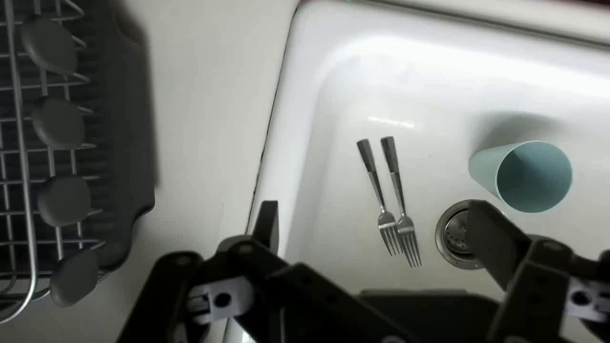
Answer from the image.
**Next, the distance between the spot at pixel <339, 94> and the spot at pixel <404, 65>. (in metres)**
Around 0.073 m.

**At which pixel can you see the drain, and how far away, in metres?**
<454, 234>, 0.568 m

**At which pixel can you see a dish rack, and how far away, in metres?**
<131, 119>, 0.361 m

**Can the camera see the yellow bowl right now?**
No.

